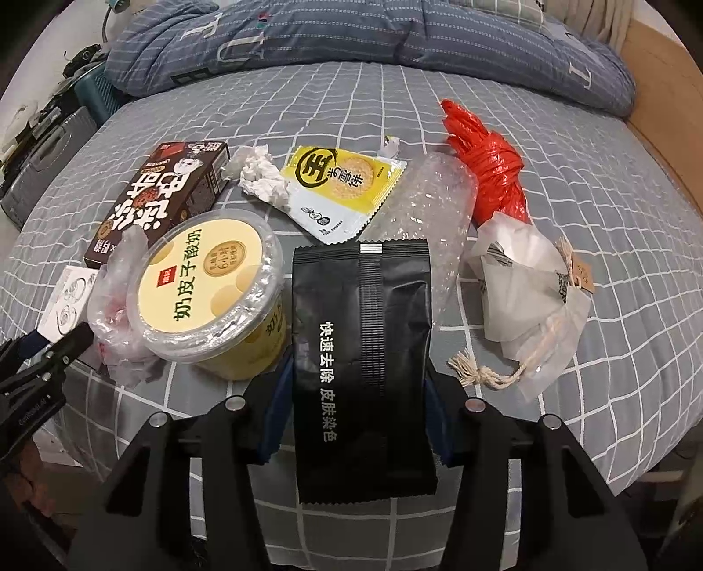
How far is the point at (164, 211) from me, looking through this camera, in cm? Close to 16.5 cm.
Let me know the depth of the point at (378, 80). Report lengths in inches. Roughly 17.1 in from the viewpoint.
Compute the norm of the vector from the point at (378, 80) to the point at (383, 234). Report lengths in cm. Approximately 48.1 cm.
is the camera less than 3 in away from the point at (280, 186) no
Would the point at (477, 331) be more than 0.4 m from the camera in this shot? no
